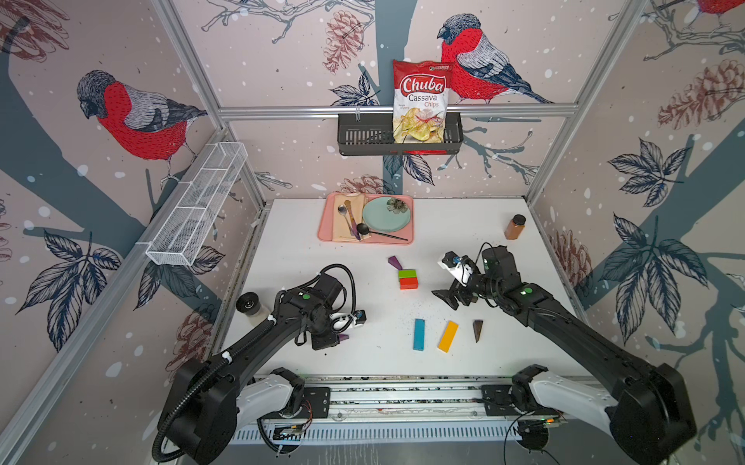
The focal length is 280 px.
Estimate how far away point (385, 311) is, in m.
0.91
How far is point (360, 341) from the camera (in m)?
0.85
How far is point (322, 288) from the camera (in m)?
0.67
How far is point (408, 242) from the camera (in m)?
1.08
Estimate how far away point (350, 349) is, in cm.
84.8
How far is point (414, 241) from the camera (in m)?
1.09
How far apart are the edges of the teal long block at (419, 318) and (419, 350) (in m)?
0.09
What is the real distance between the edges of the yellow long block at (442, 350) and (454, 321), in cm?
9.7
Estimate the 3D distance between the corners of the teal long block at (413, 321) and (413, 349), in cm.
8.0
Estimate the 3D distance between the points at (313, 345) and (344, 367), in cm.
17.0
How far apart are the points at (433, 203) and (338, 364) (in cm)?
74.9
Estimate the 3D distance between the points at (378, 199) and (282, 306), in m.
0.71
